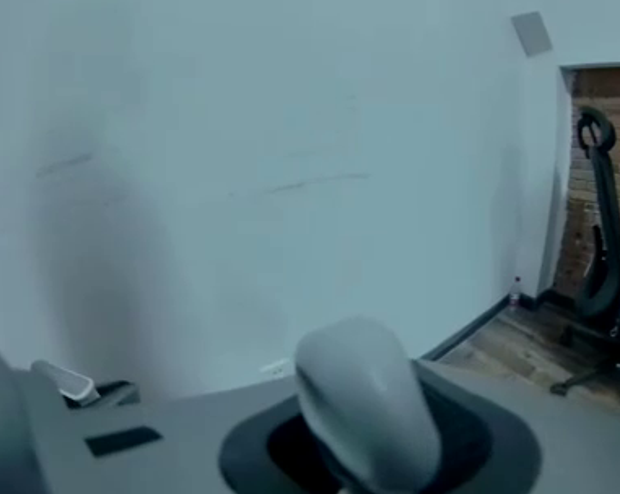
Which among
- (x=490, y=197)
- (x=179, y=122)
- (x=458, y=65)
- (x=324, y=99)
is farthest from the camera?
(x=490, y=197)

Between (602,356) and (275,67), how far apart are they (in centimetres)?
177.7

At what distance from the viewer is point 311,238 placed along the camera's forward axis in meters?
0.65

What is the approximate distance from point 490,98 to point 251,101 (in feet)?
2.93

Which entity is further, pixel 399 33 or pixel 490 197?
pixel 490 197

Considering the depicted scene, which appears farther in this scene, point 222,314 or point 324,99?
point 222,314

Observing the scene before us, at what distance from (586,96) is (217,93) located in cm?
157.0

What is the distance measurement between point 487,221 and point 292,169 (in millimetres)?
878

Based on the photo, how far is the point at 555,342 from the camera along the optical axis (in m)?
0.82

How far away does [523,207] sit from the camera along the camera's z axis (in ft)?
3.16

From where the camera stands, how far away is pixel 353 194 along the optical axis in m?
0.65

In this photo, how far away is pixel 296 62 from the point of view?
50.2cm

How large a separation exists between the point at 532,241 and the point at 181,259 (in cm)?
152.1

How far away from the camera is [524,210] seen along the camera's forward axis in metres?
0.96

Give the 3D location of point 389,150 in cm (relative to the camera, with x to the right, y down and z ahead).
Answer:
(21.6, -27.9, 64.2)

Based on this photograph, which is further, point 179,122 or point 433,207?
point 433,207

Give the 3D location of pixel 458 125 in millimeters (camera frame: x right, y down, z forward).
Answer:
(494, -433, 689)

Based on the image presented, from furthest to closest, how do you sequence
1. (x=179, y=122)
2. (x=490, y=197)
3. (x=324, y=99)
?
(x=490, y=197) > (x=324, y=99) > (x=179, y=122)

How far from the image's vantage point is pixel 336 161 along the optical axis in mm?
608

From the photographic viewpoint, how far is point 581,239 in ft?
2.64

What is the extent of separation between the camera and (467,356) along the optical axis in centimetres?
99.2

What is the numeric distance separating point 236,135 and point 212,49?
19.6cm

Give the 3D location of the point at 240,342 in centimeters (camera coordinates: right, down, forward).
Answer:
(-19.4, 25.1, 66.2)
